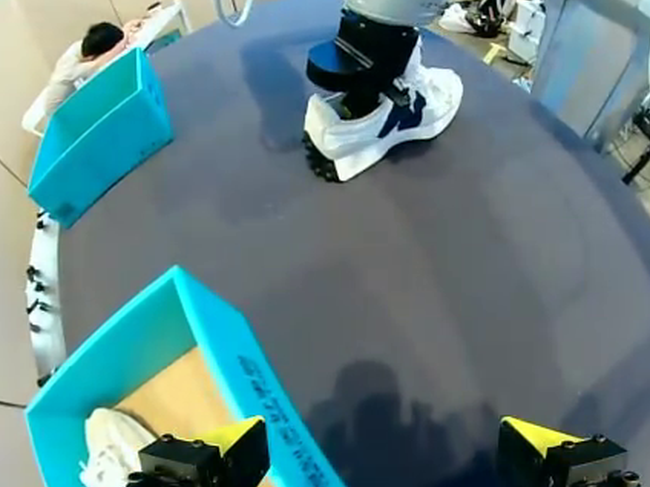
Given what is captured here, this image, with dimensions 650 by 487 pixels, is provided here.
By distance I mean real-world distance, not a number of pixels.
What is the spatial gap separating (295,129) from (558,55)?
0.73 m

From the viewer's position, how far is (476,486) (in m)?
0.24

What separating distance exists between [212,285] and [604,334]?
0.52 metres

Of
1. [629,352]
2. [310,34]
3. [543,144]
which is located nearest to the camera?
[629,352]

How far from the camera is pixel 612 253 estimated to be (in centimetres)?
33.4

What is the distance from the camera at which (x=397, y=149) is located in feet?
1.53

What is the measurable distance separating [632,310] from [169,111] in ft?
3.10

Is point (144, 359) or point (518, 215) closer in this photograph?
point (144, 359)

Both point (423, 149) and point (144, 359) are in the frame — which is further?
point (423, 149)

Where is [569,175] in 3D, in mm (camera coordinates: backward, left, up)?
(-407, -380, 130)

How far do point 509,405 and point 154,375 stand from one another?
0.43 m

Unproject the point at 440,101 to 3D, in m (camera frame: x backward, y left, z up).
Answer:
(-0.445, -0.165, 0.226)

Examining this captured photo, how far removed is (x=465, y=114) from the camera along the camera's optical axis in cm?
49.2

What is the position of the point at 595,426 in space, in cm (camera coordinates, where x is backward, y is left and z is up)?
(-23.5, -31.5, -20.7)

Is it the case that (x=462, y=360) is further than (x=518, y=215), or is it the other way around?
(x=518, y=215)

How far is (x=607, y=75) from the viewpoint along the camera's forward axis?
0.51m

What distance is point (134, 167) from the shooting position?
1.849ft

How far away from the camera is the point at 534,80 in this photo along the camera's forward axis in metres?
0.78

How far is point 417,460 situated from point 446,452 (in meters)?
0.03

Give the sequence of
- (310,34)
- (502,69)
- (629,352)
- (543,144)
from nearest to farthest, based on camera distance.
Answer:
1. (629,352)
2. (543,144)
3. (310,34)
4. (502,69)

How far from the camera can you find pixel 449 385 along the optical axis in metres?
0.30

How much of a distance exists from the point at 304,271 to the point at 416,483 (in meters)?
0.27

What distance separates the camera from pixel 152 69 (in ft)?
2.21
